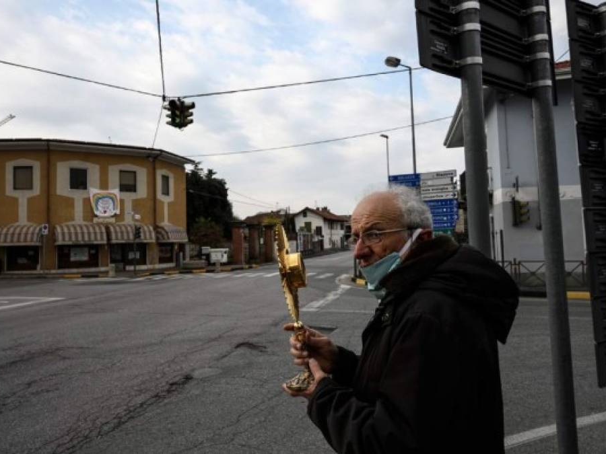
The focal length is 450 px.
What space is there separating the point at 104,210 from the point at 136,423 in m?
28.7

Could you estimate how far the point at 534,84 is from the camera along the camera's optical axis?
2712mm

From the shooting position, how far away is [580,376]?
203 inches

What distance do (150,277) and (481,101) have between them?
978 inches

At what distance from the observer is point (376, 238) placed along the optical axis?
1743 mm

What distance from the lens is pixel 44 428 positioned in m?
3.89

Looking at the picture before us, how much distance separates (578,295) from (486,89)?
30.5ft

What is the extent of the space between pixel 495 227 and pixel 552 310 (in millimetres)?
17834

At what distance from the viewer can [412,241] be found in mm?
1719

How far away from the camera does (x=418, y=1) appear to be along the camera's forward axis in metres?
2.35

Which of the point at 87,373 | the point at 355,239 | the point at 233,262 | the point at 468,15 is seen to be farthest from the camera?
the point at 233,262

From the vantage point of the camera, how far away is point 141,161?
31.8 m

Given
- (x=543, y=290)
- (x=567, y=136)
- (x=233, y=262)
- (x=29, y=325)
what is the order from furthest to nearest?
1. (x=233, y=262)
2. (x=567, y=136)
3. (x=543, y=290)
4. (x=29, y=325)

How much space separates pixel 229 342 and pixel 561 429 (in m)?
5.37

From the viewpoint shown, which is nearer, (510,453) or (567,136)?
(510,453)

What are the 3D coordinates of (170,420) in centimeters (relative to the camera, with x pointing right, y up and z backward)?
(-120, -175, -401)

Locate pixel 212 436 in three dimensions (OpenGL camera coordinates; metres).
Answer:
(-0.75, -1.73, -3.66)

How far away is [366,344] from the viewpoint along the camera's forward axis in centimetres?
162

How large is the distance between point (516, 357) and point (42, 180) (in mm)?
30585

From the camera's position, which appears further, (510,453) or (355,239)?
(510,453)

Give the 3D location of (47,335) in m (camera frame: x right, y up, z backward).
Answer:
(-4.59, -1.95, -7.91)

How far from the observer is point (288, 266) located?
1825 mm

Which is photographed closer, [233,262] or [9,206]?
[9,206]
